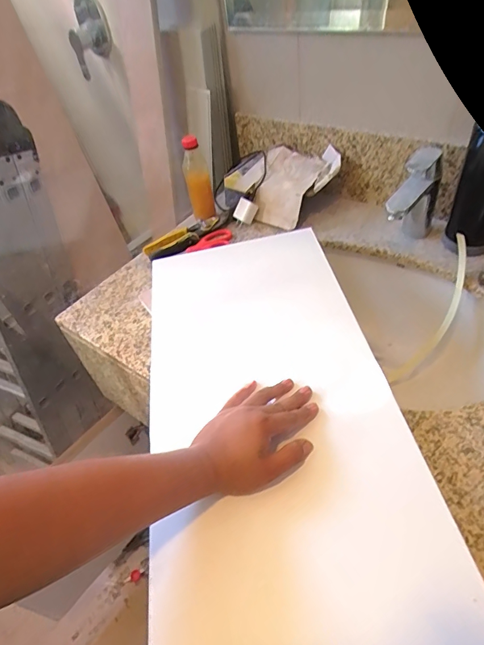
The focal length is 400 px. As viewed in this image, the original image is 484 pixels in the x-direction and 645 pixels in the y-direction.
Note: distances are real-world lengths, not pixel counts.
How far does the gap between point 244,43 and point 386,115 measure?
342mm

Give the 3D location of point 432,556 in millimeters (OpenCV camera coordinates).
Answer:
(178, 219, 377)

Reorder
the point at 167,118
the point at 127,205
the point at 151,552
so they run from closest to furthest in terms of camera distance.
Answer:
1. the point at 151,552
2. the point at 167,118
3. the point at 127,205

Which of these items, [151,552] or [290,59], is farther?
[290,59]

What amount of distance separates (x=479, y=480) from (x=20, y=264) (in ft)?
3.117

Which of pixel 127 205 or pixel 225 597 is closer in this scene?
pixel 225 597

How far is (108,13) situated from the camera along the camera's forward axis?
1009mm

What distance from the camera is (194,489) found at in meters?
0.389

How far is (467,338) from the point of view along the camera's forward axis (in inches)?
28.27

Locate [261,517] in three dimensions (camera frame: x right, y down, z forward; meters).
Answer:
(0.020, 0.202, 0.419)

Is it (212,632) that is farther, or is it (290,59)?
(290,59)

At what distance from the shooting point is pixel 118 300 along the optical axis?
0.742m

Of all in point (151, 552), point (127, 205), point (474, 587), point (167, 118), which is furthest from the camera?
point (127, 205)

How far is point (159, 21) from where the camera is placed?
836mm

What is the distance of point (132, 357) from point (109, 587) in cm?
91.6

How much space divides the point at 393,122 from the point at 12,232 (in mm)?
865

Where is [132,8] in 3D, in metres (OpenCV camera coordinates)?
(-0.242, -0.695, 0.892)

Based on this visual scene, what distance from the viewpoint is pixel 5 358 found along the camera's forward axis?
1345mm

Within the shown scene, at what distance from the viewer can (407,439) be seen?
1.493ft

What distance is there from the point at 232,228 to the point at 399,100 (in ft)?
1.255

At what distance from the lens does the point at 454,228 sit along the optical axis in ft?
2.274

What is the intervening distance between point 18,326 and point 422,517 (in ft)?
3.295

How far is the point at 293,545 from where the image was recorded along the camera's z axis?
0.402 m
